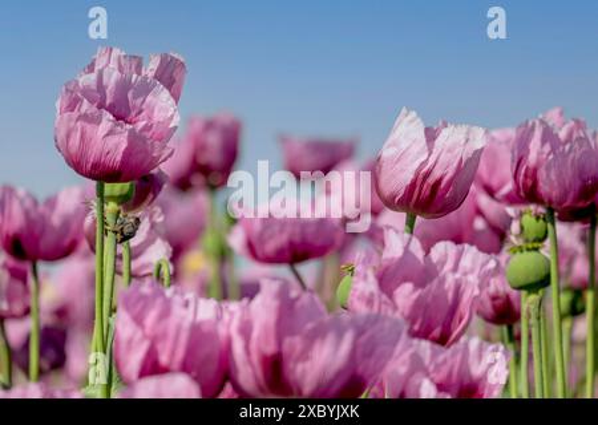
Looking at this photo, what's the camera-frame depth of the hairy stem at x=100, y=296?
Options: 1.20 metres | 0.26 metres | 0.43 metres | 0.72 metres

1.20 metres

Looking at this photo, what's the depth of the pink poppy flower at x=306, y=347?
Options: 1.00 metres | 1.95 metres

1.00 metres

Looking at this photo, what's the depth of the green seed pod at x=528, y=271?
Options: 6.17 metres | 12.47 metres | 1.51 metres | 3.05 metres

1.51 metres

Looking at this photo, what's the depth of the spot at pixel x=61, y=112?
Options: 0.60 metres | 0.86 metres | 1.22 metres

1.22 metres

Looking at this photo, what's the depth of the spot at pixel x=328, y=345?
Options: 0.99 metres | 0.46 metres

0.99 metres

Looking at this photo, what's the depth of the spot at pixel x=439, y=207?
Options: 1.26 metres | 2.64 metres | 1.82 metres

1.26 metres

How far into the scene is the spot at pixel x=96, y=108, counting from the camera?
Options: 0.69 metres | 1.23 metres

1.23 metres

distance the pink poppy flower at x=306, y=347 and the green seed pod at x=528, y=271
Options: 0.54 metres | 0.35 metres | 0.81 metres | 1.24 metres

0.54 metres

